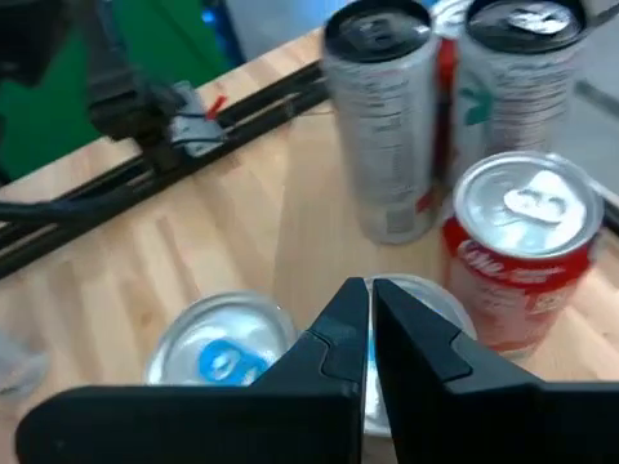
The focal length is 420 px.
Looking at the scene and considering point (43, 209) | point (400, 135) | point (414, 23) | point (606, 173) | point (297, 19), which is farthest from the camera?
point (297, 19)

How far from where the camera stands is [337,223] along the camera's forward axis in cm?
33.0

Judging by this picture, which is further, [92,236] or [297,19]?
[297,19]

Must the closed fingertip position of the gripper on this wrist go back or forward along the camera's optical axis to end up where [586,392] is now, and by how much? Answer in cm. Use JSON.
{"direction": "back", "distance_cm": 7.6}

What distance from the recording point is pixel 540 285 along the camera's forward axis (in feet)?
0.511

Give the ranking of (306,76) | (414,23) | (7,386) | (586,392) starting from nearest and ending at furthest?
(586,392)
(414,23)
(7,386)
(306,76)

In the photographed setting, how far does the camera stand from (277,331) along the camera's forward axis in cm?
14.8

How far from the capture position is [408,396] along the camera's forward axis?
7.2 cm

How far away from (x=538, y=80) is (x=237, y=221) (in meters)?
0.423

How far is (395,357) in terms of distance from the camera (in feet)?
0.261

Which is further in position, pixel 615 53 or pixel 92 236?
pixel 615 53

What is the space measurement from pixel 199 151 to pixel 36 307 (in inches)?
11.22

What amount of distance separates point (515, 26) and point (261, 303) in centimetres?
15.8

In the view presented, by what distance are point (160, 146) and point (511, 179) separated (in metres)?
0.500

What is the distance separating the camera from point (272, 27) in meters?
2.365

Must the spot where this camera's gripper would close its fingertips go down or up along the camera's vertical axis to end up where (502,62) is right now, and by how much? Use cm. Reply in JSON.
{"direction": "up", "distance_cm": 8.9}

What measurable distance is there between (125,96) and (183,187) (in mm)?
145

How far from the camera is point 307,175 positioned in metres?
0.365

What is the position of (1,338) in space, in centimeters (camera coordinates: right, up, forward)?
(-31.3, -10.9, 44.6)

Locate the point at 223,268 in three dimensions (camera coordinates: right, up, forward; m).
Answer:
(-0.102, -0.044, 0.510)

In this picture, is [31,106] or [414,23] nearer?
[414,23]

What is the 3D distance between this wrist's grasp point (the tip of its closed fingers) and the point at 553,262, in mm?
84

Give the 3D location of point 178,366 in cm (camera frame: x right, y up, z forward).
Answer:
(-4.5, -4.7, 14.8)

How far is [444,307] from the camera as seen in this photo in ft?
0.463

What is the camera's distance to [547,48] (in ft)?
0.537

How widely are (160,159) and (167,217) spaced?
0.263ft

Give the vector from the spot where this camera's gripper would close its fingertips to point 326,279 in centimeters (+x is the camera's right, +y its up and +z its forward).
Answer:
(-0.5, -1.7, 19.7)
